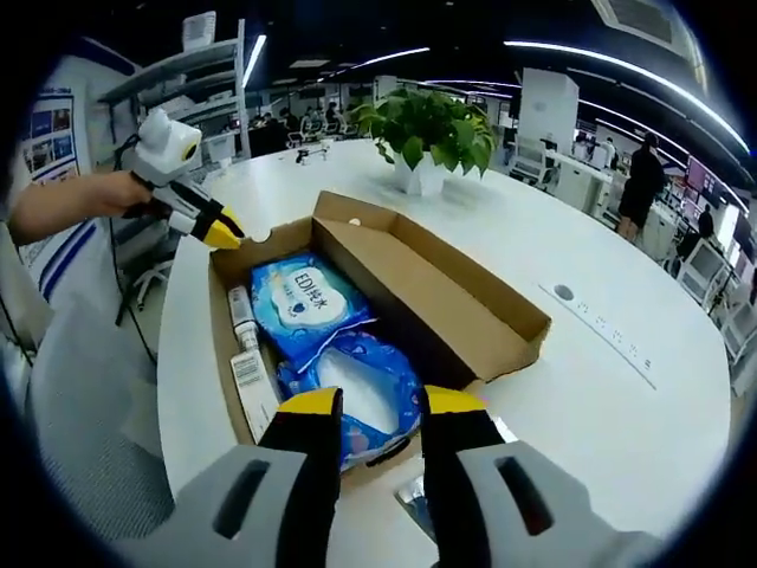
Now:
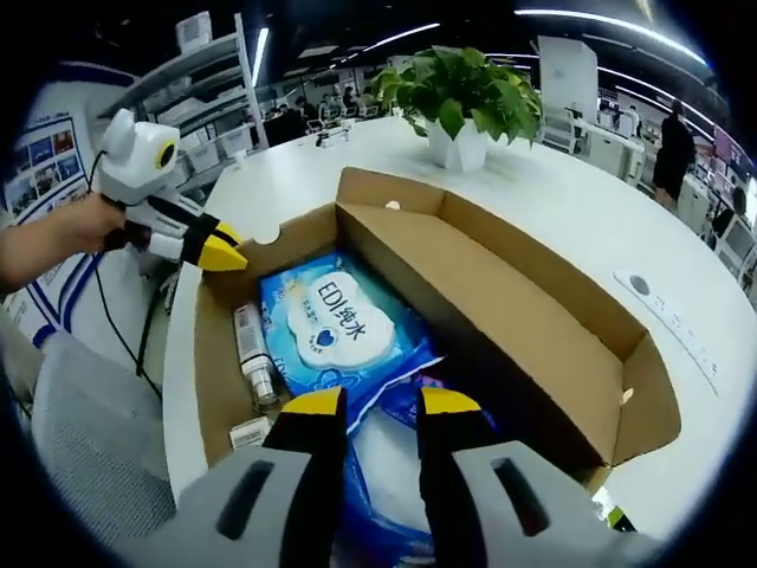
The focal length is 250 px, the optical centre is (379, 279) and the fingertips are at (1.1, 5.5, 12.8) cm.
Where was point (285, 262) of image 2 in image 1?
[272, 256]
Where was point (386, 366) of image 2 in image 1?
[339, 325]
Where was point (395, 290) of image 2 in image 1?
[350, 279]
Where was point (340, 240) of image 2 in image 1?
[313, 244]
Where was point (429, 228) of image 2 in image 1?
[381, 240]
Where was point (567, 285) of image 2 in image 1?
[483, 286]
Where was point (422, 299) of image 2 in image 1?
[367, 285]
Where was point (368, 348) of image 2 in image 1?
[328, 314]
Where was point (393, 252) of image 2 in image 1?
[352, 255]
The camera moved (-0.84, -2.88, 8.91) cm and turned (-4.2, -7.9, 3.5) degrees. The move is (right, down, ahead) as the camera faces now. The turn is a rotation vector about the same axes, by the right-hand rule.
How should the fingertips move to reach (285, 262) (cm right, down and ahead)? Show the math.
Match in image 1: (272, 256)
Lens distortion: too large to triangulate
Depth ≈ 24.4 cm
Right of the camera ≈ -9.7 cm
Down from the camera ≈ -1.8 cm
From the fingertips = (right, down, depth) - fingertips = (-9.7, -1.8, 24.4) - (1.1, 5.5, 12.8) = (-10.8, -7.3, 11.6) cm
Is that point where the fingertips would close? no
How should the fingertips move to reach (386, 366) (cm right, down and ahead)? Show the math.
Match in image 1: (339, 325)
Lens distortion: small
Corrected for the turn = (339, 325) rotated by (4.2, 7.9, -3.5) degrees = (376, 307)
Disparity in y = 307 - 366 = -59 px
Pixels from centre = 307 - 279 = 28 px
Depth = (focal length * move down - pixels from centre * move ahead) / disparity = (250 * (-2.88) - 28 * 8.91) / (-59) = (-720 - 249.48) / (-59) = -969.48 / (-59) = 16.4 cm
Right of the camera ≈ 0.5 cm
Down from the camera ≈ 6.0 cm
From the fingertips = (right, down, depth) - fingertips = (0.5, 6.0, 16.4) - (1.1, 5.5, 12.8) = (-0.6, 0.5, 3.6) cm
Is that point where the fingertips would close? no
